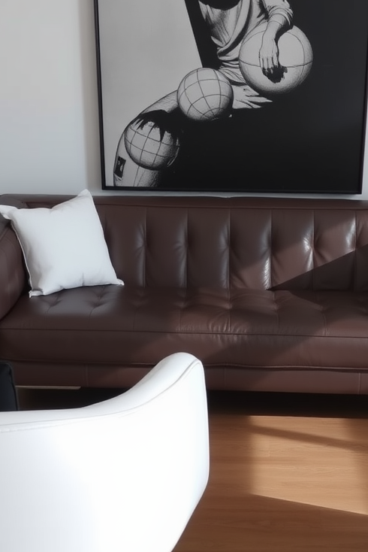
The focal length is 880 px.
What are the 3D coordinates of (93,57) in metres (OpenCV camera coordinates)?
(-0.40, -0.98, 3.93)

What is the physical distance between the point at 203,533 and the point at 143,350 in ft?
2.55

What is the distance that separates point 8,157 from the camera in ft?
13.5

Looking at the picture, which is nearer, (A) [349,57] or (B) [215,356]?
(B) [215,356]

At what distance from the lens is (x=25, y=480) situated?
152cm

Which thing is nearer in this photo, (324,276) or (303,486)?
(303,486)

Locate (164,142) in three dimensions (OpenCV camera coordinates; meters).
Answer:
(-0.09, -0.60, 3.97)

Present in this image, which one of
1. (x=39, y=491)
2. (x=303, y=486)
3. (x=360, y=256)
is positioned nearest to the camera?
(x=39, y=491)

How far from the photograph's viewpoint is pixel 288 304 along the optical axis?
3.42 metres

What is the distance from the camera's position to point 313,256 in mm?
3678

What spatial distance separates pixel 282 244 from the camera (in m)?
3.67

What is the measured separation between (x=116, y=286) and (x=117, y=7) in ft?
3.99

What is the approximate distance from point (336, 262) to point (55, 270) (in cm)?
117

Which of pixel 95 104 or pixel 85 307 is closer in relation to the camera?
pixel 85 307

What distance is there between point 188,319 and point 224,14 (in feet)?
4.58

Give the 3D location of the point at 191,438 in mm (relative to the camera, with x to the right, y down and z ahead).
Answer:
(18, 350, 1889)

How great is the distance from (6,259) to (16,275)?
0.12 meters

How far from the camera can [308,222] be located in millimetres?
3668

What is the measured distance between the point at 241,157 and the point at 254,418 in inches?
49.0

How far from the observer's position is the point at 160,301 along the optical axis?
343 centimetres

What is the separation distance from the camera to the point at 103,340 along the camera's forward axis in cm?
321

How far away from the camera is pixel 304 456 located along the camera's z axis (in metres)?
3.07

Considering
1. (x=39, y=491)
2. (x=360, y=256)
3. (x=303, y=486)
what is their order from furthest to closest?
(x=360, y=256) → (x=303, y=486) → (x=39, y=491)
